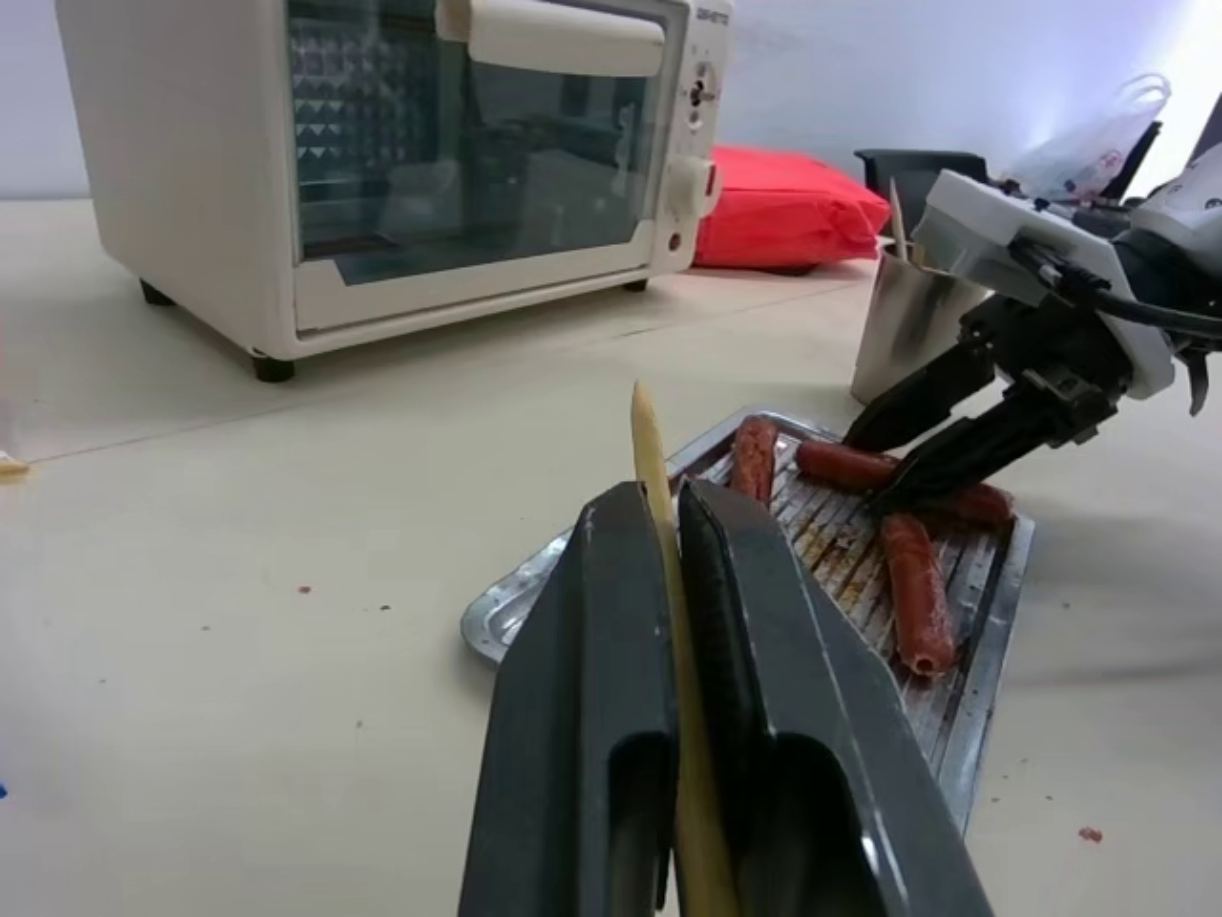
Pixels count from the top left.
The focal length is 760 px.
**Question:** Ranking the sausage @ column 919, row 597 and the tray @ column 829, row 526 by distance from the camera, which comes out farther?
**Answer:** tray

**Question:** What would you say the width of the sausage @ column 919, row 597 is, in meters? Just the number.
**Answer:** 0.017

